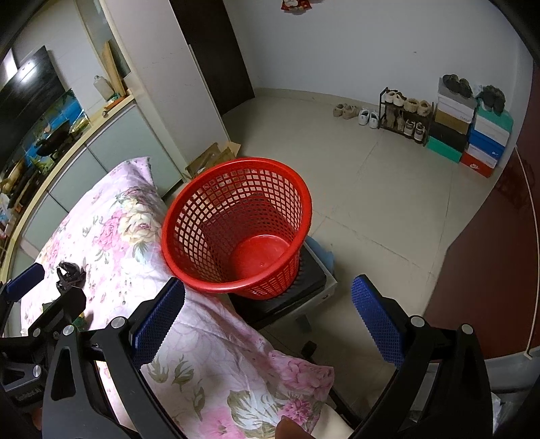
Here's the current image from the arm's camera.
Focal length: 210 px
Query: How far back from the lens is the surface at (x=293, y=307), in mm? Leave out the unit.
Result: 415
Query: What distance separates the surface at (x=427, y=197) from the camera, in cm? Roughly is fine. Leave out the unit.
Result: 91
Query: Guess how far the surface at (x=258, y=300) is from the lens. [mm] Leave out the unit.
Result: 372
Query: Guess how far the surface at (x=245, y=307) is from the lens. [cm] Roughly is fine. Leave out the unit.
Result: 37
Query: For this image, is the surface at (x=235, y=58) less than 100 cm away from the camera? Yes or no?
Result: no
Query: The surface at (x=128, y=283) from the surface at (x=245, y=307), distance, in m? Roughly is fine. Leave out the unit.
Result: 0.23
